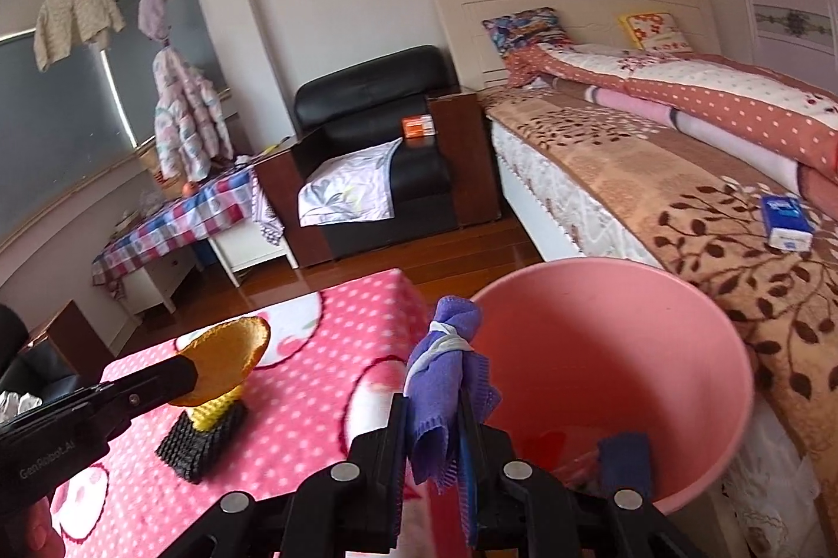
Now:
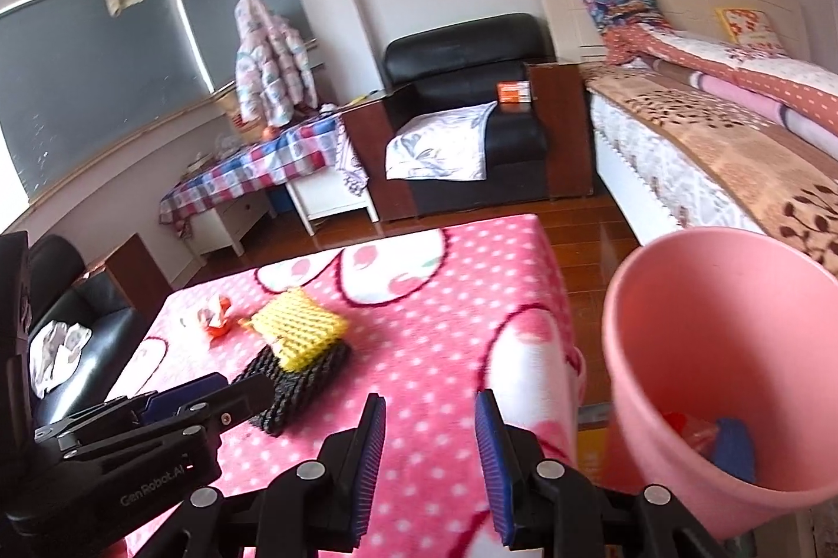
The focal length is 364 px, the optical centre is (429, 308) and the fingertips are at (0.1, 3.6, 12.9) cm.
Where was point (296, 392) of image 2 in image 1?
[207, 448]
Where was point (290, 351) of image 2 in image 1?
[199, 414]
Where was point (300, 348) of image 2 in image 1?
[207, 411]
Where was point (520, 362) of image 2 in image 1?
[370, 409]
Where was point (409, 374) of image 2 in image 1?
[291, 425]
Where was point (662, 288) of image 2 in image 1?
[518, 321]
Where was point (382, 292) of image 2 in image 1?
[272, 355]
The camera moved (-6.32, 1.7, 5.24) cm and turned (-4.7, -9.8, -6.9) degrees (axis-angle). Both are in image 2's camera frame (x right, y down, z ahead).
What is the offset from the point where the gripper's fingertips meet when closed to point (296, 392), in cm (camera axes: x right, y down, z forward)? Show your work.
Same point in image 1: (207, 448)
Lens distortion: too large to triangulate
Estimated depth ≈ 23.8 cm
Right of the camera ≈ -9.3 cm
Down from the camera ≈ 5.9 cm
Offset = (right, down, depth) - fingertips = (-9.3, 5.9, 23.8) - (0.1, 3.6, 12.9) = (-9.4, 2.3, 10.9) cm
If I closed now, would that point be between the fingertips? no
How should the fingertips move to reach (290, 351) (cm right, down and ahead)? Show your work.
Same point in image 1: (199, 414)
Lens distortion: too large to triangulate
Estimated depth ≈ 25.9 cm
Right of the camera ≈ -10.5 cm
Down from the camera ≈ 3.2 cm
Offset = (right, down, depth) - fingertips = (-10.5, 3.2, 25.9) - (0.1, 3.6, 12.9) = (-10.6, -0.4, 13.0) cm
If I closed now, would that point be between the fingertips? no
